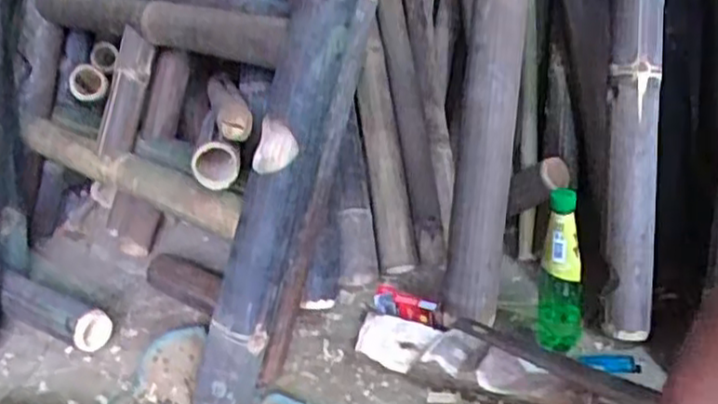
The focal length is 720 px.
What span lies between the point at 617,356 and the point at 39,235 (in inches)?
38.07

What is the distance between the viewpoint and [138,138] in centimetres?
106.3

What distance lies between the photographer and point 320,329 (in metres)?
1.023

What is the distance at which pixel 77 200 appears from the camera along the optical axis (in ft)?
4.608

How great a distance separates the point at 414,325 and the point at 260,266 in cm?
23.7

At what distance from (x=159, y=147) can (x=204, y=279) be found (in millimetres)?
204

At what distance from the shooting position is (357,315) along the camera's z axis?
1054mm

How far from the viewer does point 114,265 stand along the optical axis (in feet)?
3.990

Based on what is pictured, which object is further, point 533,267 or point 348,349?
point 533,267

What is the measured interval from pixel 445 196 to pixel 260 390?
449 mm

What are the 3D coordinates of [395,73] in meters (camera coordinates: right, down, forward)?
(0.062, -0.217, 1.212)

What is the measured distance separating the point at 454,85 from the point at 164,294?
57.8 centimetres

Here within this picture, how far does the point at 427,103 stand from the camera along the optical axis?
1.220m

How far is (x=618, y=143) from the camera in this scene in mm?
899

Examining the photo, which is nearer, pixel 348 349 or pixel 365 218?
pixel 348 349

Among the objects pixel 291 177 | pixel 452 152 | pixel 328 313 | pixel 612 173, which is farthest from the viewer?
pixel 452 152

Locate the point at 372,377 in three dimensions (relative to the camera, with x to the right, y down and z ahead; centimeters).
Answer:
(1.7, 22.3, 91.7)

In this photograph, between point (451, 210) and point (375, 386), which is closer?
point (375, 386)

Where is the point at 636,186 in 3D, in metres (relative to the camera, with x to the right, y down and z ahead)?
(0.346, -0.019, 0.897)

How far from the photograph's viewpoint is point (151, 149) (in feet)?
3.446

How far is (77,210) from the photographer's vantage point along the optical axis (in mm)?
1377

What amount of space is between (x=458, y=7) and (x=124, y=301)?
2.520ft

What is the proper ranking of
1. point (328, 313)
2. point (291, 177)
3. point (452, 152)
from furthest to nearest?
point (452, 152) → point (328, 313) → point (291, 177)
